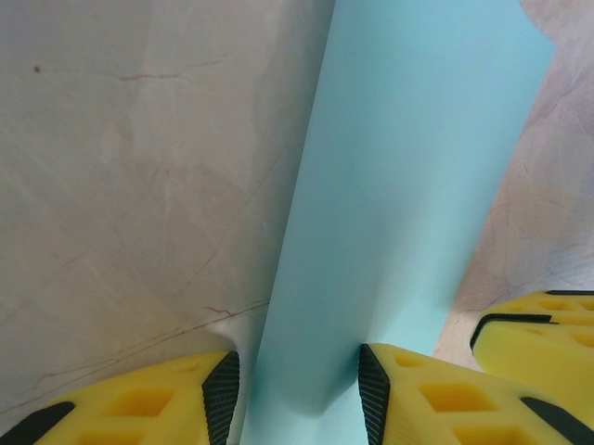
How much left-right adjustment before the fingers are lined up with the turquoise sheet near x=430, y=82?
1: right 0.032 metres 2: left 0.032 metres
1
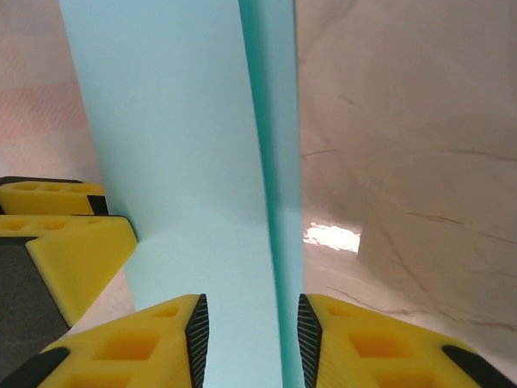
How much left-right adjustment before the fingers are lined up with the paper near x=156, y=42?
1: right 0.031 metres 2: left 0.031 metres
2
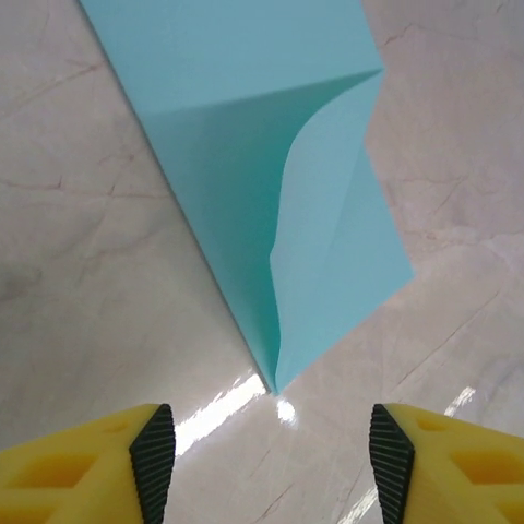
How much left-right adjustment before the fingers are lined up with the paper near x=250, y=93? In meters, please.
left 0.007 metres
